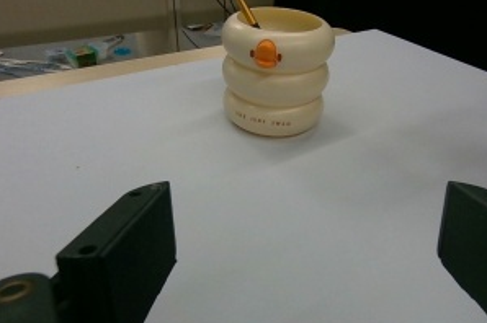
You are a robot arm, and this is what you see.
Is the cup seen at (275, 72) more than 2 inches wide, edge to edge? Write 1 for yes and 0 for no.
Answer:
1
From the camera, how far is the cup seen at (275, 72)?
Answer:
298 millimeters
